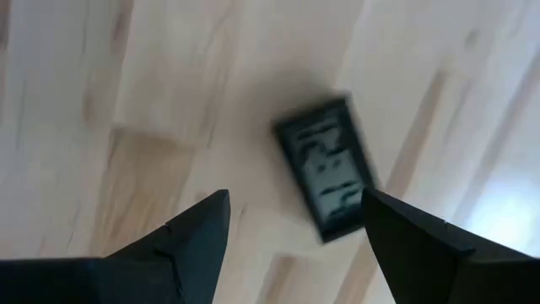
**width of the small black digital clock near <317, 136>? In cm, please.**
About 3.1 cm

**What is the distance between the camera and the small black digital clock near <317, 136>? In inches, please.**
About 4.6 in

